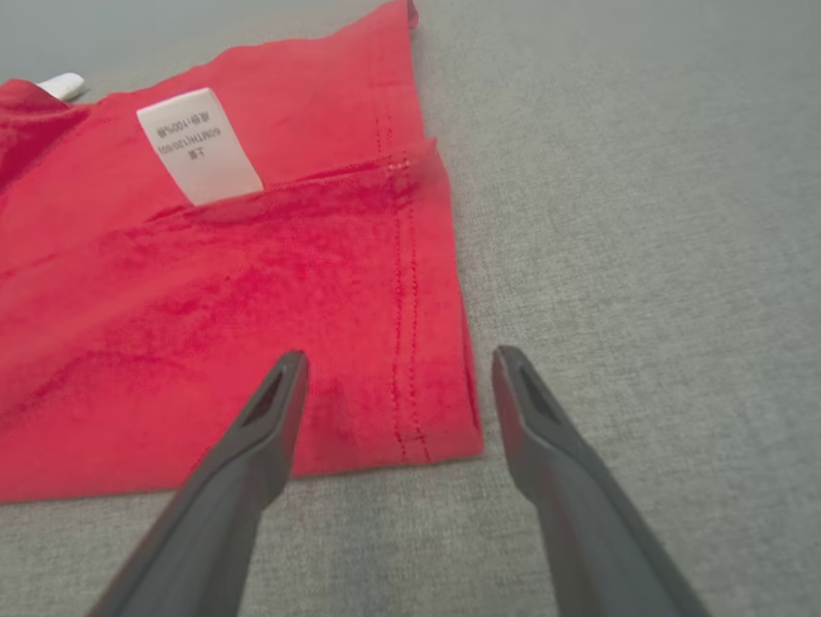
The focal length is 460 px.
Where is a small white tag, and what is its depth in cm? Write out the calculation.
Location: (185, 124)
Edges: (171, 97), (224, 198)
Apparent size = √((224 - 171)² + (198 - 97)²) = 114 px
True size ≈ 3.3 cm
Distance from the camera = focal length × true size / apparent size = 460 × 3.3 / 114 = 13.3 cm
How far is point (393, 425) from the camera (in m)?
0.115
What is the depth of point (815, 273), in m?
0.118
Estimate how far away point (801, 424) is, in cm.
10.1
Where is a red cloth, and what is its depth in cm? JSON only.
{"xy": [70, 315], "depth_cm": 15.6}
